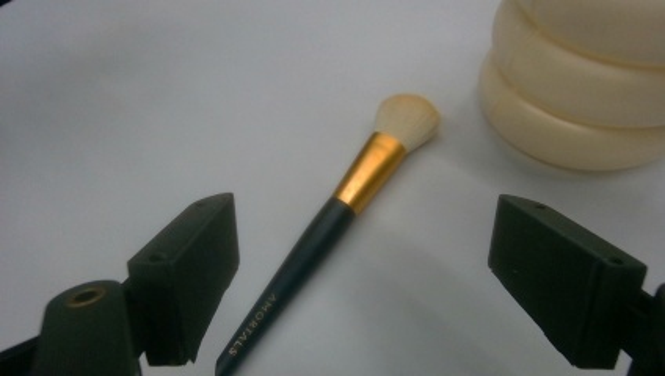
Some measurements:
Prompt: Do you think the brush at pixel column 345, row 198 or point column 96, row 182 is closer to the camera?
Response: the brush at pixel column 345, row 198

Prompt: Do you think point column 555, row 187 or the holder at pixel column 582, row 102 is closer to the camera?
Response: the holder at pixel column 582, row 102

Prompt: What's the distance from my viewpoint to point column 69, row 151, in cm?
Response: 23 centimeters

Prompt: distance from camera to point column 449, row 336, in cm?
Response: 14 centimeters

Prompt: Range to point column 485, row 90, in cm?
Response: 19 centimeters

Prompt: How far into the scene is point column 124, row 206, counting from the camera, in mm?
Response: 204 millimeters

